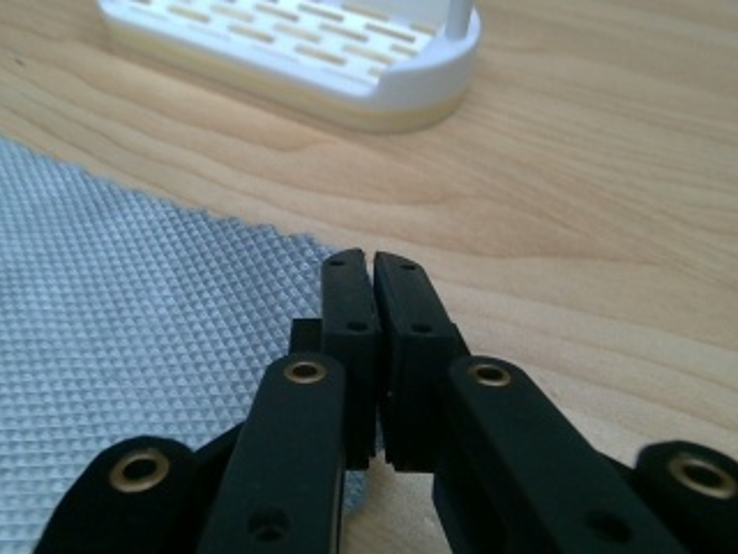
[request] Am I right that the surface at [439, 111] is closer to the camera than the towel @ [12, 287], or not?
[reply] No.
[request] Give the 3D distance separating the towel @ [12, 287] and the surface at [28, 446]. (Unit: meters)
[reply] 0.05
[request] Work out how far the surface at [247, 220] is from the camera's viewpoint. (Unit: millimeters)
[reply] 153
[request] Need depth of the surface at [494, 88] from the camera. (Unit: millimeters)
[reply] 199
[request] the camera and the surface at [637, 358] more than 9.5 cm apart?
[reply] Yes.
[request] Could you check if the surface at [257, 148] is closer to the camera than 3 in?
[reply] No.
